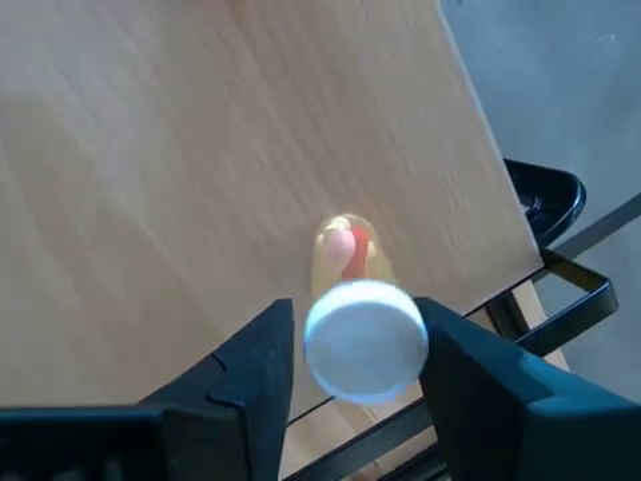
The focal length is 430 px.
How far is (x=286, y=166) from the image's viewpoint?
13.7 centimetres

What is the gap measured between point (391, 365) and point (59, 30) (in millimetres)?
122

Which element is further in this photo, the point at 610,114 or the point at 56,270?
the point at 610,114

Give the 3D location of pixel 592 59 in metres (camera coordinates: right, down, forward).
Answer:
(0.769, -0.512, 1.215)

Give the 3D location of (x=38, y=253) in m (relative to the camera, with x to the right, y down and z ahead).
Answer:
(-0.086, 0.004, 0.130)

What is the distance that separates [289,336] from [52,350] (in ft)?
0.315

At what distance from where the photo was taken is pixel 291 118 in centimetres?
13.3

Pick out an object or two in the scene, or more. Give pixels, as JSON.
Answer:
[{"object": "yellow-orange bottle", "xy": [343, 254]}]

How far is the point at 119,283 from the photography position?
0.451ft

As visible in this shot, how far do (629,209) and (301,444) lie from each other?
4.881 feet

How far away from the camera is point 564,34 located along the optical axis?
1176 millimetres

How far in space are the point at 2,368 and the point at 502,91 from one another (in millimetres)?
1290

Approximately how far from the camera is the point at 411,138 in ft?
0.466

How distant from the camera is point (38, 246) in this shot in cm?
13.0

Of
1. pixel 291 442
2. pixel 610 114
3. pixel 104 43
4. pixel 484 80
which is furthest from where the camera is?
pixel 610 114

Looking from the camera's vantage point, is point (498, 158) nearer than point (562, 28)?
Yes

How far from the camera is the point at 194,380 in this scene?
0.065 metres

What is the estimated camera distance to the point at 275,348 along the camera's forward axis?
0.254 feet
